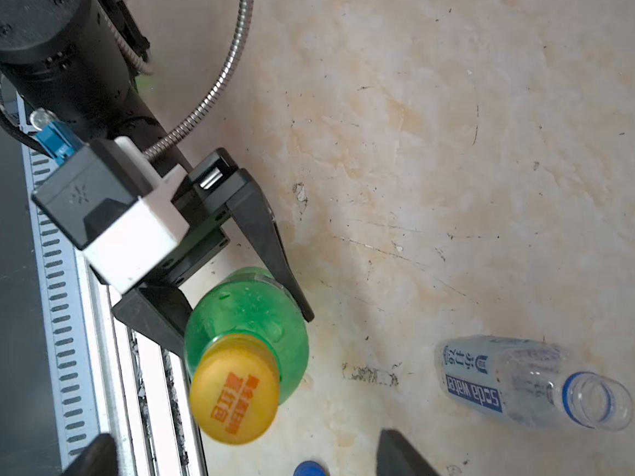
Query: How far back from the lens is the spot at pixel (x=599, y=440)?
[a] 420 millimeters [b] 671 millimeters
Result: a
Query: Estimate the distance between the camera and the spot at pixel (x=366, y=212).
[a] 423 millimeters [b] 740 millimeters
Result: a
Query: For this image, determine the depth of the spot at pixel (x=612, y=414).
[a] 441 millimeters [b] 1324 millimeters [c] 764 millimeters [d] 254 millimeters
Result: d
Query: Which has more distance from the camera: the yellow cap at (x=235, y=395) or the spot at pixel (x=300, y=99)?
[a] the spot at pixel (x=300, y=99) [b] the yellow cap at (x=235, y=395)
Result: a
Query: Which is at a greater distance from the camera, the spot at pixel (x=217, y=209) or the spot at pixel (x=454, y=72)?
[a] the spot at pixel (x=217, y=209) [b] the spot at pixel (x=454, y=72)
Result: b
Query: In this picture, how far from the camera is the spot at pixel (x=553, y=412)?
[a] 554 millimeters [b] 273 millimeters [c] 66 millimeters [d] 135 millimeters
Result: b
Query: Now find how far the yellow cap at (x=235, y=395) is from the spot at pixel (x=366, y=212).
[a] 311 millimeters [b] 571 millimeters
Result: a
